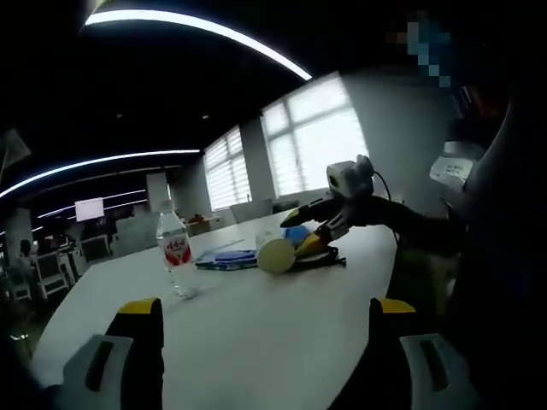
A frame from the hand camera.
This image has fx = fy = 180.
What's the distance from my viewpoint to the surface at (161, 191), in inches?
Around 220.0 in
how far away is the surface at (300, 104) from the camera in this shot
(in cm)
Around 259.9 cm
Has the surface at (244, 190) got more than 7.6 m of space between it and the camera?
No
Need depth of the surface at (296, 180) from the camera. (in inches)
Around 119.0 in
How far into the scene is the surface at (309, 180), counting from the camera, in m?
Around 2.833 m
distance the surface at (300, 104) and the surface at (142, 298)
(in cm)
Around 319.8 cm
